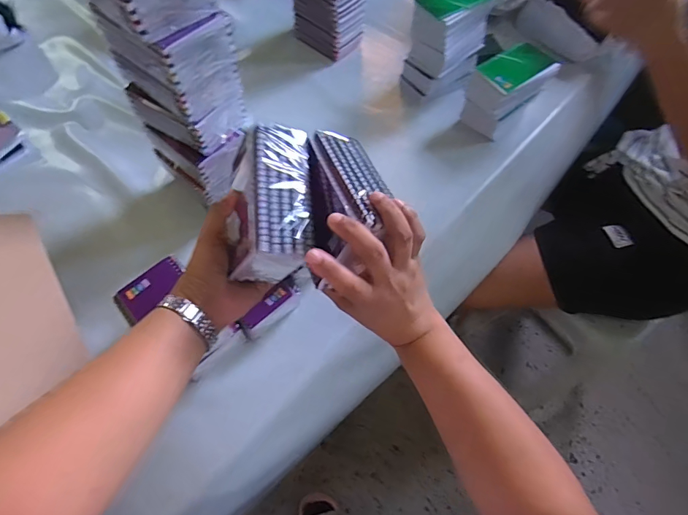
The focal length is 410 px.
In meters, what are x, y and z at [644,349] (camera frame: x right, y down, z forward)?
(1.003, 0.306, 1.365)

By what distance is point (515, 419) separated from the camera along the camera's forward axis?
0.36 m

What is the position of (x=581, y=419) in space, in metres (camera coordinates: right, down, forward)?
(0.761, 0.518, 1.309)

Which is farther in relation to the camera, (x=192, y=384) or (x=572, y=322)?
(x=572, y=322)

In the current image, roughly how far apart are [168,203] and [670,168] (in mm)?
878

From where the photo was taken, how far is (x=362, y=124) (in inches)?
32.27

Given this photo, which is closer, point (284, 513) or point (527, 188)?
point (527, 188)

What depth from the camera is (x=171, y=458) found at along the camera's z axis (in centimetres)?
54.1

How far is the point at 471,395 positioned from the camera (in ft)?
1.23

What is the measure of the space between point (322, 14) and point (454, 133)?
361 millimetres

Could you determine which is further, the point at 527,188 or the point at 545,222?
the point at 545,222

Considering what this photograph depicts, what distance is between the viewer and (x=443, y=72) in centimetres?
78.0

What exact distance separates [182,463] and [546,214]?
0.84 metres

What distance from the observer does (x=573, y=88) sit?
0.83 m

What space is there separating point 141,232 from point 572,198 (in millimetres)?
892

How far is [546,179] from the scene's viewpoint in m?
0.82

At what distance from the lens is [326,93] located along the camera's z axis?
2.789 ft

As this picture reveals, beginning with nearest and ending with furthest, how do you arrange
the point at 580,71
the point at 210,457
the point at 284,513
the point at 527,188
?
the point at 210,457
the point at 527,188
the point at 580,71
the point at 284,513

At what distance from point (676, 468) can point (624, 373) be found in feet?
0.95

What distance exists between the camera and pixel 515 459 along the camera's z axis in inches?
13.56

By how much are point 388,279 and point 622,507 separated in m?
1.38

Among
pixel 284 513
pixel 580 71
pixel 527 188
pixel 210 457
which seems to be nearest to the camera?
pixel 210 457

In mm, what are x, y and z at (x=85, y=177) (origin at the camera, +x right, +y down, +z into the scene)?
(-479, -148, 759)
